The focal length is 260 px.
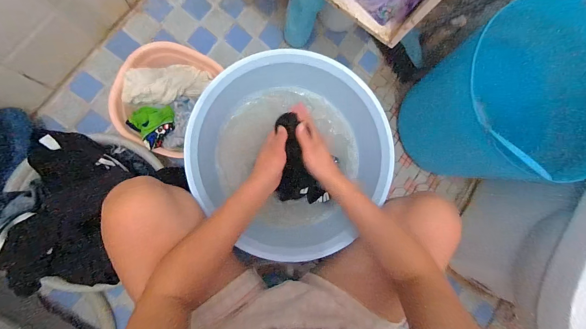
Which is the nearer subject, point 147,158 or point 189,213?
point 189,213

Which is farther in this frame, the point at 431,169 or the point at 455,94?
the point at 431,169

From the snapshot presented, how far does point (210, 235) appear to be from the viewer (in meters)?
0.356

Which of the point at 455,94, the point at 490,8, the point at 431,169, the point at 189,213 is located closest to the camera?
the point at 189,213

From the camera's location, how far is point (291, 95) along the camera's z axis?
594mm

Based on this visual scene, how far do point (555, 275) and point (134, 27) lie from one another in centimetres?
118.5

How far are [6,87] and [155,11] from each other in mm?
398

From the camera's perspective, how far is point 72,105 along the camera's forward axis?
2.381 feet

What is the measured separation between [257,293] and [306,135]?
31.2 centimetres

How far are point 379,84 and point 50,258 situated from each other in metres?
1.004

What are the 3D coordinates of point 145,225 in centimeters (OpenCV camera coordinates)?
(-20.0, 8.3, 34.9)

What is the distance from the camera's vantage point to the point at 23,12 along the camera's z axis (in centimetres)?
53.1

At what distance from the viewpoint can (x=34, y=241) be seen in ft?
1.783

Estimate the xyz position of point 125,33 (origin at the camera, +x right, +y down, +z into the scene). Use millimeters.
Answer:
(-474, -371, 728)

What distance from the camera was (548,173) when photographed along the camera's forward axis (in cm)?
66.2

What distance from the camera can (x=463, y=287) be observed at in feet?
3.070

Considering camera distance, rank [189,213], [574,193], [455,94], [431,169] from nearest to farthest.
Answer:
1. [189,213]
2. [574,193]
3. [455,94]
4. [431,169]

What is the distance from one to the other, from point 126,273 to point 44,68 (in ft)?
1.993

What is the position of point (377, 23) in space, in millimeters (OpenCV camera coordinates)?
(164, -271, 496)

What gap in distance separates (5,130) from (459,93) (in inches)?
49.90

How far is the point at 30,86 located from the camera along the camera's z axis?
62.5cm

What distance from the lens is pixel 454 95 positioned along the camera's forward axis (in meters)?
0.888

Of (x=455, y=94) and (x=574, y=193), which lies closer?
(x=574, y=193)
